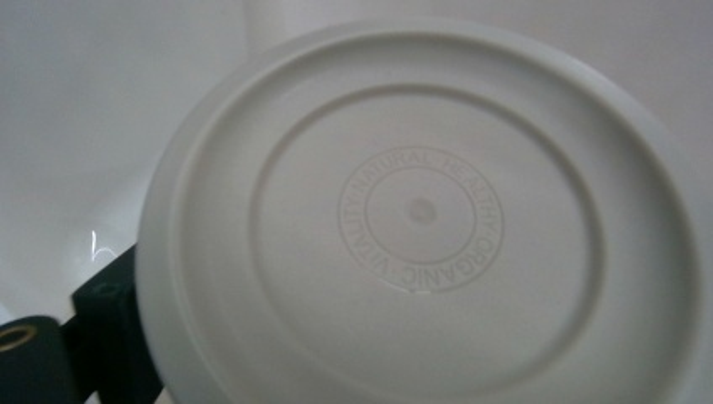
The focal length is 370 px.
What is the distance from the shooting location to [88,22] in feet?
0.37

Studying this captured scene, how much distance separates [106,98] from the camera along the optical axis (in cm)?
12.8

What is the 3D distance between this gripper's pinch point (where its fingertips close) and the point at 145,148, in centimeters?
10.7

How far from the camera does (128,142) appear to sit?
0.14m

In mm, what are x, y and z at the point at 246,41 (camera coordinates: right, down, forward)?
(-50, -74, 167)

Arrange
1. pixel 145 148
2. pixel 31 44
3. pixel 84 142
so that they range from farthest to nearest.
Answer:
pixel 145 148, pixel 84 142, pixel 31 44

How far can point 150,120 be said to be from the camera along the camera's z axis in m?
0.15

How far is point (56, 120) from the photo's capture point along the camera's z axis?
0.384 feet

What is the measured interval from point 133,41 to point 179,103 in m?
0.03

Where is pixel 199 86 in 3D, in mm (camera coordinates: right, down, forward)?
(-68, -50, 159)

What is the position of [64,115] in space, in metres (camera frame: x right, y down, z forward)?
(-0.095, -0.028, 0.119)

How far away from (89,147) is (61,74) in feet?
0.09

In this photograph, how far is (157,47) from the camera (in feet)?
0.44

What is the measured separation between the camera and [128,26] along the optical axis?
12.3 cm

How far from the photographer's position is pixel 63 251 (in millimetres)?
132

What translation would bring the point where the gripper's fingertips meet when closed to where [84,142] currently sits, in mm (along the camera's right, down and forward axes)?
(-105, -28, 16)

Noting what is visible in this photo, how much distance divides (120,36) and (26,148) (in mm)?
47

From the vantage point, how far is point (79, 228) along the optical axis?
14.0cm

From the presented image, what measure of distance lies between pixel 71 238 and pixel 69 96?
5.3 cm

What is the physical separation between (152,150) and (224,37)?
0.06m

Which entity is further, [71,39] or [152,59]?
[152,59]

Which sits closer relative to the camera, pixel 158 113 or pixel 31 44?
pixel 31 44

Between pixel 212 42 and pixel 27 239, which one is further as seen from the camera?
pixel 212 42

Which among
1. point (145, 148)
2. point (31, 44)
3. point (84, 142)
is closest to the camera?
point (31, 44)
